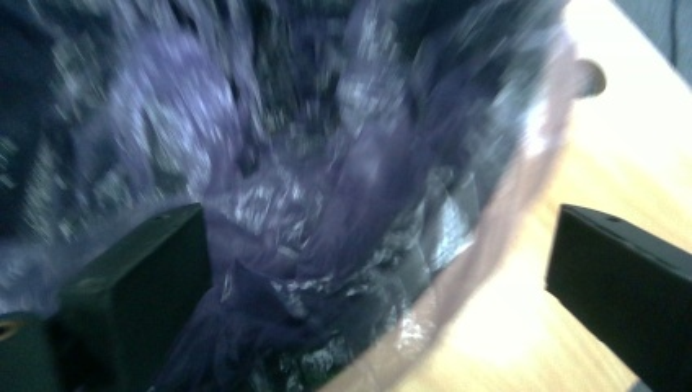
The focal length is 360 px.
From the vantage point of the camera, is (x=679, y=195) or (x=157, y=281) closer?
(x=157, y=281)

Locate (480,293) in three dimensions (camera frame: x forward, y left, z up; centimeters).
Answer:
(34.1, -13.0, -9.4)

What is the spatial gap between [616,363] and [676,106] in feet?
0.908

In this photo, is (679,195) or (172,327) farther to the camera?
(679,195)

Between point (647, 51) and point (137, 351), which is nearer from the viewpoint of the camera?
point (137, 351)

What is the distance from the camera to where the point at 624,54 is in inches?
14.93

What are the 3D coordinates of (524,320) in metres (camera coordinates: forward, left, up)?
(0.343, -0.174, -0.122)

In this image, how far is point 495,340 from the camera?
0.340m

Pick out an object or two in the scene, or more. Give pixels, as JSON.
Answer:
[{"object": "crumpled purple liner bag", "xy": [327, 164]}, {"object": "bin", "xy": [480, 237]}]

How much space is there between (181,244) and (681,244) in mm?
478

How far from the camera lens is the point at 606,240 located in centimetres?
7.3

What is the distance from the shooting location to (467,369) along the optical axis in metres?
0.331

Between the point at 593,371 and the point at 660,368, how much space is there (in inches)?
14.10

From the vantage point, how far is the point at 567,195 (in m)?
0.356

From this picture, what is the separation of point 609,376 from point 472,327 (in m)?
0.143

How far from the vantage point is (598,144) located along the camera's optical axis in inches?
14.38

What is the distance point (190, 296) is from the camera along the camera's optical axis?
81 mm

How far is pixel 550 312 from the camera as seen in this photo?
1.133 ft
